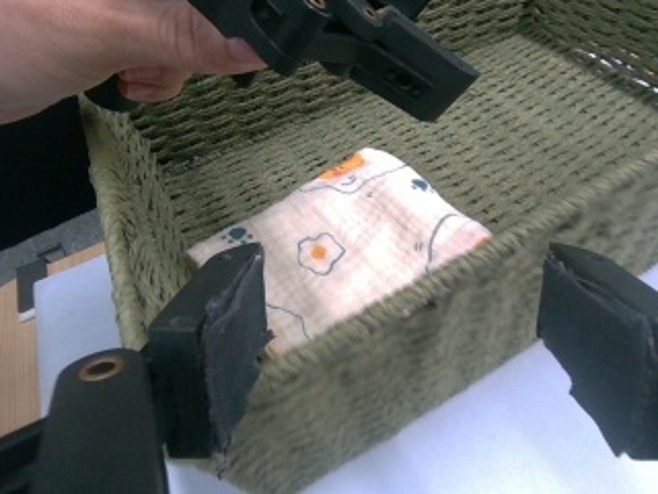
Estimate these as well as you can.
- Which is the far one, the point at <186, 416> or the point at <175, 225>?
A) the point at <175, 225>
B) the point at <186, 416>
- A) the point at <175, 225>
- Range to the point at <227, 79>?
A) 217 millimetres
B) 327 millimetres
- B) 327 millimetres
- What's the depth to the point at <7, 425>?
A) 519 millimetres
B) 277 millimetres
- B) 277 millimetres
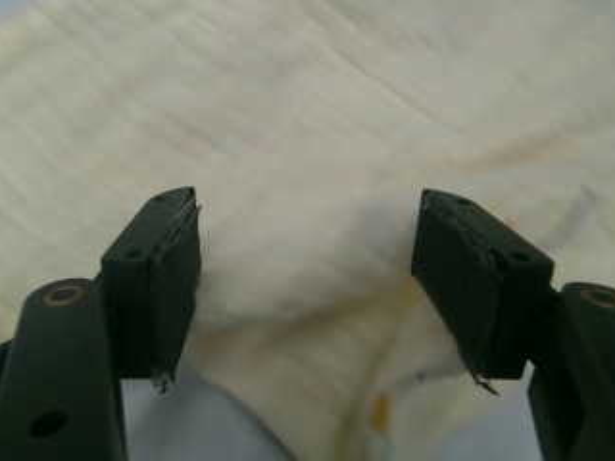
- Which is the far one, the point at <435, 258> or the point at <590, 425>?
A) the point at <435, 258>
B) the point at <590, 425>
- A) the point at <435, 258>
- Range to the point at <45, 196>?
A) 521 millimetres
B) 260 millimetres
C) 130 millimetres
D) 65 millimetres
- C) 130 millimetres
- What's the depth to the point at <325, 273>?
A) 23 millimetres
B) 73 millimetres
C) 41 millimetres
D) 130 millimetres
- D) 130 millimetres
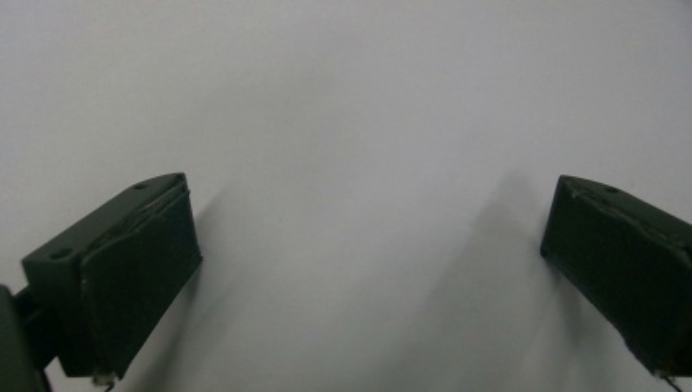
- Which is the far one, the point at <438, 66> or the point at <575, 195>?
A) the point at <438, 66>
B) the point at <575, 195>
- A) the point at <438, 66>
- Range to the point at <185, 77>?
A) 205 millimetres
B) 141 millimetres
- B) 141 millimetres
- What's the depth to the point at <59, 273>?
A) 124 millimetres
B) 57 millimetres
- B) 57 millimetres
